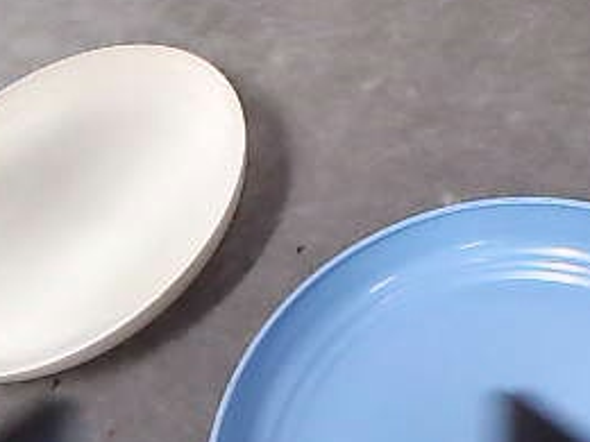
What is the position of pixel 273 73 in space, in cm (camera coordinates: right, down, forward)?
(-1.1, -7.6, 52.0)

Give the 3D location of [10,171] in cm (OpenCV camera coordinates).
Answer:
(-15.2, -2.7, 54.4)

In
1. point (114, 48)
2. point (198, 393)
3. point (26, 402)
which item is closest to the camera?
point (198, 393)

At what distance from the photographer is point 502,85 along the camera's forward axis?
0.459 metres

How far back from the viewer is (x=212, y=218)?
17.84 inches

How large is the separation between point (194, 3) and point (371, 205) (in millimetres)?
203

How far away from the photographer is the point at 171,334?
1.447 feet

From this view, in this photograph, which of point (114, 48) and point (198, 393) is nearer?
point (198, 393)

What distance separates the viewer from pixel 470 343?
15.00 inches

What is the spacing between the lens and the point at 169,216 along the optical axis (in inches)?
18.77

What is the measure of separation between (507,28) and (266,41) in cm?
12.9

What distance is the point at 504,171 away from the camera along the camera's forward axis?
42.9 cm

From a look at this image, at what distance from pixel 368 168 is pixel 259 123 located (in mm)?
71

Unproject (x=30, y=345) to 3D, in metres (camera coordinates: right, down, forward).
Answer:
(-0.118, 0.056, 0.460)

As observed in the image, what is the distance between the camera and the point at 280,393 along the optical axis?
1.269 feet

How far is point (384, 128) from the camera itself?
0.470 meters

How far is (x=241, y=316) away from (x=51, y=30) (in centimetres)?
27.2

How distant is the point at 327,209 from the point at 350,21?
0.122m

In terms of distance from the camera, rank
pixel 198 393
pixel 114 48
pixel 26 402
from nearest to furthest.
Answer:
pixel 198 393
pixel 26 402
pixel 114 48

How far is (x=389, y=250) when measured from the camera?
1.310 feet

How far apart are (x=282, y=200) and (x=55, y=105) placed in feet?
0.517
